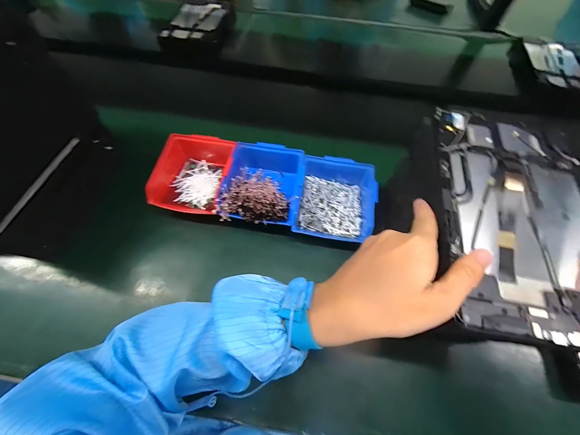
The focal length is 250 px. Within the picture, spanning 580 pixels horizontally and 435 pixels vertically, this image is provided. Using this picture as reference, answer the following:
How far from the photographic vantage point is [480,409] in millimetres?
331

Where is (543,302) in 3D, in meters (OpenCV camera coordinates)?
(0.206, 0.069, 0.201)

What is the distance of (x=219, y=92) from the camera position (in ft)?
2.934

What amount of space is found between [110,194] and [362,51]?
1.217m

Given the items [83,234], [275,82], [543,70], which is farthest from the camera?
[275,82]

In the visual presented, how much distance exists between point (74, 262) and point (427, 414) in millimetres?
780

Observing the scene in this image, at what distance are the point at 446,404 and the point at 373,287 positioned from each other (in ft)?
0.946

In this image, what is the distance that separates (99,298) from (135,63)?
508 mm

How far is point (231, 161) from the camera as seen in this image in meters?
0.418

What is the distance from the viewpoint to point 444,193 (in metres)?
0.245

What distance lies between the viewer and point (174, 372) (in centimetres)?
19.9

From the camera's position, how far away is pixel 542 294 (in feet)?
0.669

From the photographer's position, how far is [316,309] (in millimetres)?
199

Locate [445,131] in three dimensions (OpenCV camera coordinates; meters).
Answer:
(0.178, -0.098, 0.282)

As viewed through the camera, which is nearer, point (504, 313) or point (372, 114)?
point (504, 313)

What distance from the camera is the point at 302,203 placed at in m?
0.436

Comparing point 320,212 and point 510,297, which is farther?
point 320,212

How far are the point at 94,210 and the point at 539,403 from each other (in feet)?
2.792

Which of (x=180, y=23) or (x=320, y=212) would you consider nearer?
(x=320, y=212)

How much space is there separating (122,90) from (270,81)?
68.5 cm

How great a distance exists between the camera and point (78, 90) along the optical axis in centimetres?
39.5

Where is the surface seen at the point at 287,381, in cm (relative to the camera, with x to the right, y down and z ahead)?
(-0.3, 22.5, 33.8)

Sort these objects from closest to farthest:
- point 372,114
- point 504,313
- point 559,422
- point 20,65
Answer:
1. point 504,313
2. point 20,65
3. point 559,422
4. point 372,114
